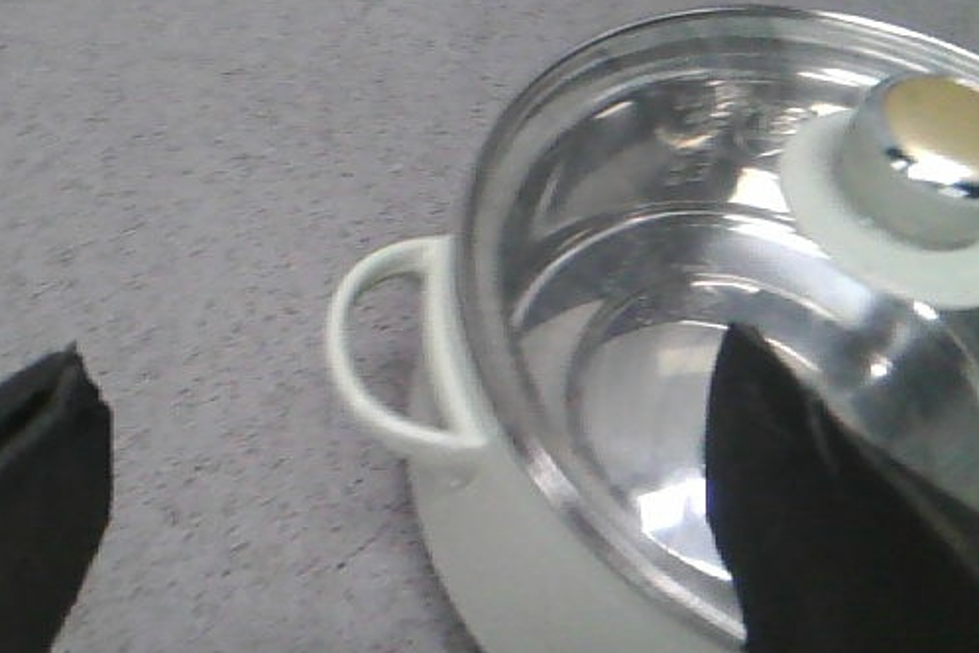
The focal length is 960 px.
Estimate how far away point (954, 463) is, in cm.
34.6
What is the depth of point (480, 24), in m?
0.574
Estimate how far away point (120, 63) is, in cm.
52.6
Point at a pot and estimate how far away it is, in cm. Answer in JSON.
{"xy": [834, 181], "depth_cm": 25.7}
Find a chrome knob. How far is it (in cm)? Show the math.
Pixel: (938, 160)
Opposite edges: (897, 235), (978, 89)
Span in the image = √((978 − 897)² + (235 − 89)²) = 167 px
True span ≈ 4.5 cm
Distance = focal length × true span / span in the image = 960 × 4.5 / 167 = 25.9 cm
